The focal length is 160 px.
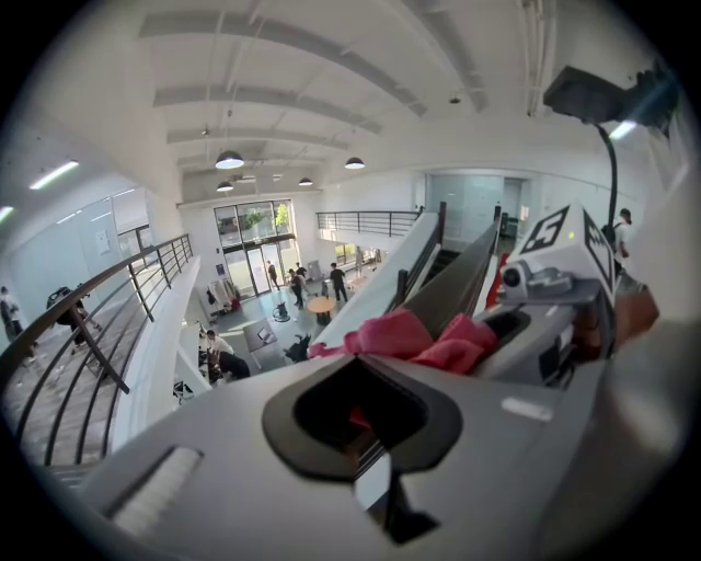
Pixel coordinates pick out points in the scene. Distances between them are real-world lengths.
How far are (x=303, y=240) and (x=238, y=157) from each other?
5.832 m

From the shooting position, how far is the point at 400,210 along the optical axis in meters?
4.896

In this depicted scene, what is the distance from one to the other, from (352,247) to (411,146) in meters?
6.107

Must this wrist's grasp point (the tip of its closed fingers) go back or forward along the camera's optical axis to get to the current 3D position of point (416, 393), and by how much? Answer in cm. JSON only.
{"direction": "back", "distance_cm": 3.6}

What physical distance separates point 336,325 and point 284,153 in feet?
19.852

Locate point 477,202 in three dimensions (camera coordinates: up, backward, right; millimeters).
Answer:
(2308, -4375, 4057)

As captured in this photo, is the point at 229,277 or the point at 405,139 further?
the point at 229,277

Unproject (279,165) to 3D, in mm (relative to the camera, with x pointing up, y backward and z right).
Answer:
(4186, -5482, -2828)

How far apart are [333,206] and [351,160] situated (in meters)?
3.300

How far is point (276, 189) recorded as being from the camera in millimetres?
5648

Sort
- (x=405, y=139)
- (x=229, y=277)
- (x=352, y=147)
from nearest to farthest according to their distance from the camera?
(x=405, y=139) < (x=352, y=147) < (x=229, y=277)

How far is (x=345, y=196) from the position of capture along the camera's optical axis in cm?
634.3

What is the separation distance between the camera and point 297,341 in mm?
4690

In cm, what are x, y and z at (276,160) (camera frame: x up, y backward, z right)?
(401.5, -491.0, -269.7)

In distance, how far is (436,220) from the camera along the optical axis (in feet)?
12.420

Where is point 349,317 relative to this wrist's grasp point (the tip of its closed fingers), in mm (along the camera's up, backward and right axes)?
(-618, -2334, -43)

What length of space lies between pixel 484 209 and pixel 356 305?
5214mm

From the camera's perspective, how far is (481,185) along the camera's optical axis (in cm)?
410.4

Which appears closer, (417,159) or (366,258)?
(417,159)

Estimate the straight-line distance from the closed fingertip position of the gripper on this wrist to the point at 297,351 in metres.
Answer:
4.103

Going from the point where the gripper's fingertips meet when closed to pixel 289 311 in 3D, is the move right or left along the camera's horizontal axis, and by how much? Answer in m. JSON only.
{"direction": "left", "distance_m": 2.438}

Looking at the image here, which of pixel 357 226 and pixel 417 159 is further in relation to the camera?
pixel 357 226

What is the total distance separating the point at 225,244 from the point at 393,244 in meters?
6.508

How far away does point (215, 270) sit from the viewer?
5470mm

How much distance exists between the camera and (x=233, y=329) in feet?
16.645

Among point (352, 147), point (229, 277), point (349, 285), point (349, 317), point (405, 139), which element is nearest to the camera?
point (349, 317)

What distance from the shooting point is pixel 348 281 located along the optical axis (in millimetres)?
8422
